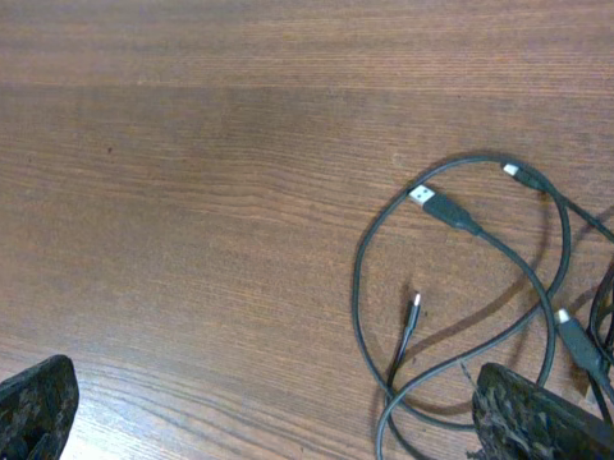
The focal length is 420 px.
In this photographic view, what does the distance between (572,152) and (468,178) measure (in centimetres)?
6.2

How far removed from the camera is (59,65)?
39.6 centimetres

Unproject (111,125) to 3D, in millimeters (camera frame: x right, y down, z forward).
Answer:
(-177, -95, 365)

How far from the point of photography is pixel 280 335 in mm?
291

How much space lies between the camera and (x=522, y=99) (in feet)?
0.925

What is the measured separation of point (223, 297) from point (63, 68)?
29.1 centimetres

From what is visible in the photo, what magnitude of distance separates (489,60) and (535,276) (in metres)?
0.150

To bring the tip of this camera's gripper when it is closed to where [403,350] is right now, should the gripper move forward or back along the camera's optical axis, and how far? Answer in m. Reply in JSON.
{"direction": "forward", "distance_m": 0.175}

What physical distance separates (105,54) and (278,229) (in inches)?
9.95

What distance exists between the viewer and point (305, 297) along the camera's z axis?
0.292 meters

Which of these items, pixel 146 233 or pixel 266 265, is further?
pixel 146 233

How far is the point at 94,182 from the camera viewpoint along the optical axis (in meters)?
0.358

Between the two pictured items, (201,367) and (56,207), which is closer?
(201,367)

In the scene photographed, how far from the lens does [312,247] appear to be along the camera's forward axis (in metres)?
0.298

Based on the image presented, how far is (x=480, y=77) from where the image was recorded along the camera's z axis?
0.292 metres

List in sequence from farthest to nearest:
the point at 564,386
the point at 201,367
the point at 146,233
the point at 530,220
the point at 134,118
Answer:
the point at 134,118 > the point at 146,233 > the point at 201,367 > the point at 530,220 > the point at 564,386

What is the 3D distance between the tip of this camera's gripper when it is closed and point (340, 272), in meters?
0.197

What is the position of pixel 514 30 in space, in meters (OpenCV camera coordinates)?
(0.142, -0.137, 0.292)

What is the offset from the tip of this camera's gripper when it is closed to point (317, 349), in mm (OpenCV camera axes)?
(14, 47, 188)

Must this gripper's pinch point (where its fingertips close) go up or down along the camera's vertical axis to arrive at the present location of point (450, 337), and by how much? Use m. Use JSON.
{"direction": "down", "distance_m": 0.033}

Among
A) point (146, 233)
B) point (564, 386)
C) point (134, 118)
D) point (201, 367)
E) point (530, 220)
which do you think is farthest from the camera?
point (134, 118)

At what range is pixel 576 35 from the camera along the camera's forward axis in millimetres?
281

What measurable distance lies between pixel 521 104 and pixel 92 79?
1.197 feet

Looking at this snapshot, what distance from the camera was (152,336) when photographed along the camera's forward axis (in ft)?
1.035

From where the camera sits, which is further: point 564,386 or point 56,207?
point 56,207

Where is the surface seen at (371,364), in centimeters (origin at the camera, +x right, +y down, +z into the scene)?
(4.1, 8.7, 27.2)

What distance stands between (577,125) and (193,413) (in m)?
0.322
